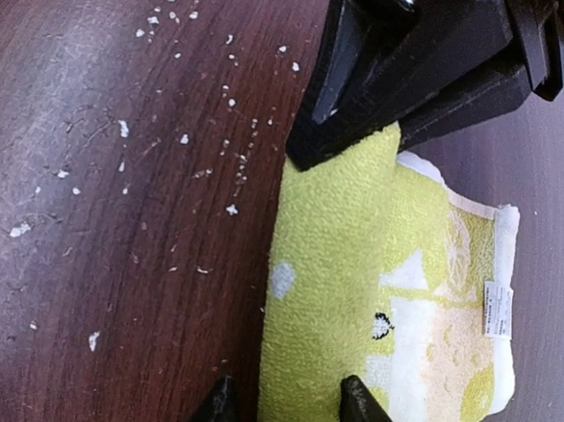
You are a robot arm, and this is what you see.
distance left right from fingers to the yellow-green terry towel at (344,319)? Give it in meters.
0.015 right

what is distance of the care label to the camera
Give it in meters.
0.142

Tell me which way, left or right, the TCP should go for the care label.
right

